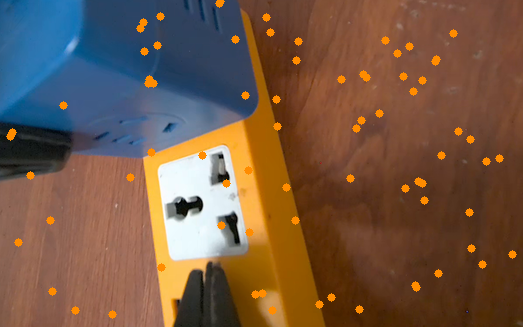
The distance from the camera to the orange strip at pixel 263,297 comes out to nine centimetres.
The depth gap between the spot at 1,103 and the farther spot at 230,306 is two centimetres.
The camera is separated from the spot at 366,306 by eleven centimetres.
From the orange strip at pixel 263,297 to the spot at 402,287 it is five centimetres.
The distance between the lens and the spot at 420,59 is ten centimetres.
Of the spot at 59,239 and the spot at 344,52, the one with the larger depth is the spot at 59,239.
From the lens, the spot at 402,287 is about eleven centimetres away.
